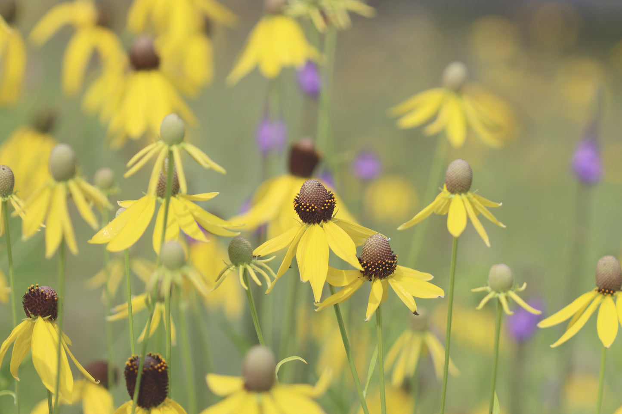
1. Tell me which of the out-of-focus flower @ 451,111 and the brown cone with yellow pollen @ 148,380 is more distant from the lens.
the out-of-focus flower
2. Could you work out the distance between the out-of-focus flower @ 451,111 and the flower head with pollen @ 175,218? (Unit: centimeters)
18.8 centimetres
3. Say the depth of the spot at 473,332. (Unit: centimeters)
60.4 centimetres
